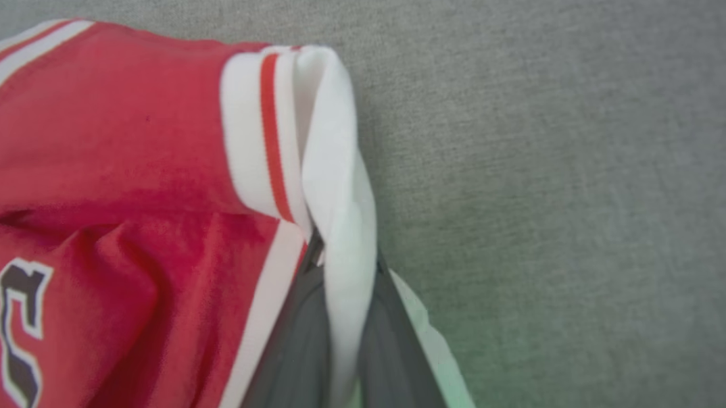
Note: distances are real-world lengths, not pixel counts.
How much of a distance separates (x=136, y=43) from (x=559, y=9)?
142mm

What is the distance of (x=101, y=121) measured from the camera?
0.088 m

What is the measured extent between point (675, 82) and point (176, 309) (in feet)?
0.576

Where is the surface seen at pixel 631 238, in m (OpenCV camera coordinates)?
(0.082, 0.010, 0.104)

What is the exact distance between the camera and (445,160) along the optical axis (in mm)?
111

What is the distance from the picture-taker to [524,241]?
0.106 metres

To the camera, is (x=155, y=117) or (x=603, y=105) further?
(x=603, y=105)

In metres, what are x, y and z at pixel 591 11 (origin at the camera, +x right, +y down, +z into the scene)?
(0.080, -0.067, 0.117)

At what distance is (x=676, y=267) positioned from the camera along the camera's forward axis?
0.102 m

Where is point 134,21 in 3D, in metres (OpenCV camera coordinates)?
(-0.098, -0.079, 0.132)

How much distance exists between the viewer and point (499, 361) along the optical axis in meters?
0.101

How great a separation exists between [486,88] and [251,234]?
9.2cm

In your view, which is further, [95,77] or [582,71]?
[582,71]

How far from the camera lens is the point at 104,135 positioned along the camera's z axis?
0.288ft

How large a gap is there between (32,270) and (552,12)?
185 millimetres

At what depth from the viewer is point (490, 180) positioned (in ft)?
0.359

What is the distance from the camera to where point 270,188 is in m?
0.090

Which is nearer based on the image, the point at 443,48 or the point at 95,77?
the point at 95,77

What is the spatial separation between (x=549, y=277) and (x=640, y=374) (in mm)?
37

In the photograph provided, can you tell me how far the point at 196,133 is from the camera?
86mm

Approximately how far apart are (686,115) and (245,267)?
148 millimetres
